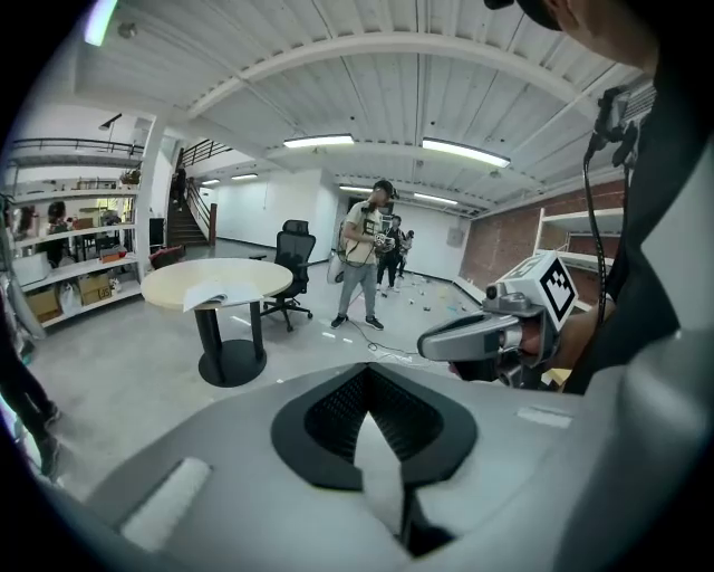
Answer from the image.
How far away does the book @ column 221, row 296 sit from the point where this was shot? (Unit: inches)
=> Around 22 in.
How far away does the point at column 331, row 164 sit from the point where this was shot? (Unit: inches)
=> Around 149 in.
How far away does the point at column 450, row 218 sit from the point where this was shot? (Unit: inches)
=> Around 200 in.
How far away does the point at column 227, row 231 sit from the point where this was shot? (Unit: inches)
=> Around 196 in.
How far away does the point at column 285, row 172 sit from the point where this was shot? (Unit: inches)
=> Around 165 in.
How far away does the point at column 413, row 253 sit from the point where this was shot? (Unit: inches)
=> Around 220 in.
